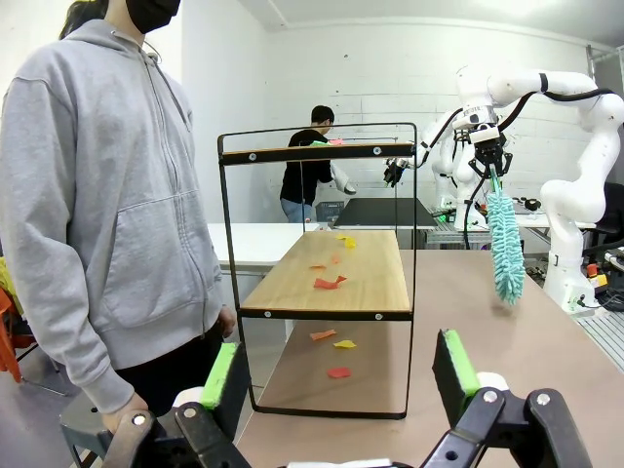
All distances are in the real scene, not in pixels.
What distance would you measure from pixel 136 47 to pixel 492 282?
949mm

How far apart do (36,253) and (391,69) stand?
365.5cm

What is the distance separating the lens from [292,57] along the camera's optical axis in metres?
3.431

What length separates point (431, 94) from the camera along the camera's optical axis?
3.310 metres

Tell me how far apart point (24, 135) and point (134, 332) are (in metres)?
0.324

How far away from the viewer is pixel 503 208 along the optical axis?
0.749 meters

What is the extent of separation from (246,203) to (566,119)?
3.580 metres

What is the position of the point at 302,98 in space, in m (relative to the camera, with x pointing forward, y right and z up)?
(3.531, -0.103, 1.481)

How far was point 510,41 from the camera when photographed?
9.729 ft

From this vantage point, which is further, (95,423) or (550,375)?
(95,423)

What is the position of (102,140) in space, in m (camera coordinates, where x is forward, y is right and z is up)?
(0.411, -0.286, 0.135)

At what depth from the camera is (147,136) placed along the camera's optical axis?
0.489 metres

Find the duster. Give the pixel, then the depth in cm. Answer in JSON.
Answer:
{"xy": [506, 245], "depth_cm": 68.5}

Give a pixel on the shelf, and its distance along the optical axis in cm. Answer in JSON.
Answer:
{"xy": [375, 283], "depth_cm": 45.7}

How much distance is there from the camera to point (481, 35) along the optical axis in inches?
118.97

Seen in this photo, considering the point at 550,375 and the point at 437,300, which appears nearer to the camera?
the point at 550,375

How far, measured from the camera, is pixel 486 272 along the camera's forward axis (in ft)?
2.978

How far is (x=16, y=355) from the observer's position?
1.569 m

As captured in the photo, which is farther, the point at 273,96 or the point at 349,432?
the point at 273,96
